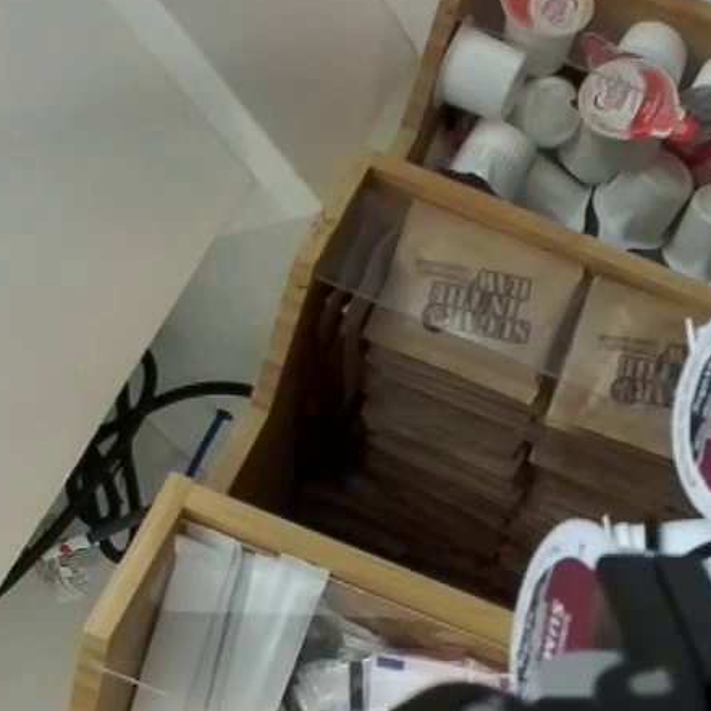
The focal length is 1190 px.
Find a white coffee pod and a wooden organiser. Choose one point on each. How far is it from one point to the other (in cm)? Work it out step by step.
White coffee pod: pixel (483, 63), depth ≈ 45.5 cm
Wooden organiser: pixel (383, 597), depth ≈ 33.7 cm
Offset in the image plane ≈ 19.9 cm
Depth offset = 45.5 - 33.7 = 11.8 cm
Straight-line distance = √(offset in the image plane² + depth offset²) = √(19.9² + 11.8²) = 23.1 cm
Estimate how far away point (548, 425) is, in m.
0.41
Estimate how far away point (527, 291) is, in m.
0.40
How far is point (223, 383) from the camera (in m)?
0.81
